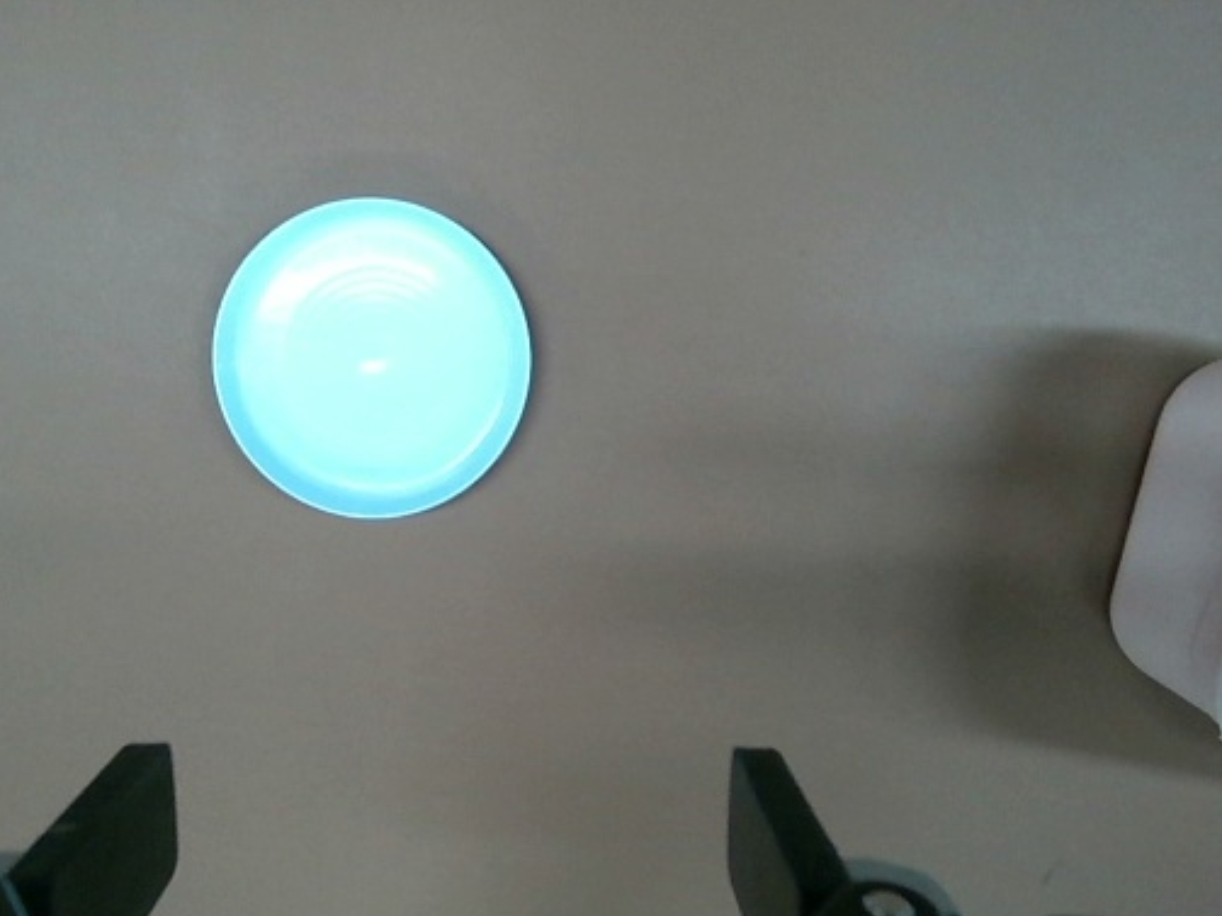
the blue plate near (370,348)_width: 185 millimetres
